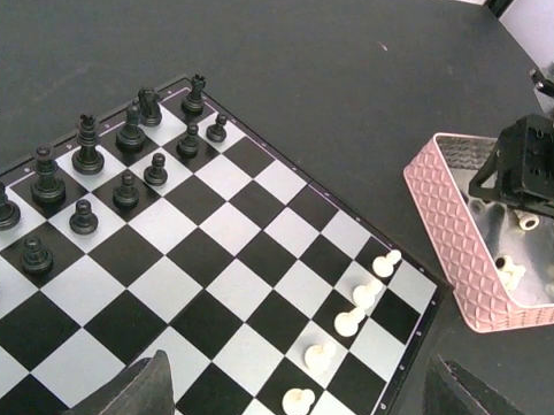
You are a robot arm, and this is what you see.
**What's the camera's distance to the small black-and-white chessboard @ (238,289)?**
0.284 m

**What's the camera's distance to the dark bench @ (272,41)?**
0.481 m

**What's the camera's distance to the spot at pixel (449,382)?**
0.077 m

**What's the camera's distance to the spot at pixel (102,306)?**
0.251 m

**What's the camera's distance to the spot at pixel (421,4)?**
0.676 m

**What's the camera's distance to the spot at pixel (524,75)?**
0.658 m

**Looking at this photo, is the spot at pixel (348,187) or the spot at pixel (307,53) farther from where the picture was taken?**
the spot at pixel (307,53)

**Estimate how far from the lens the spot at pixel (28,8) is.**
0.390 m

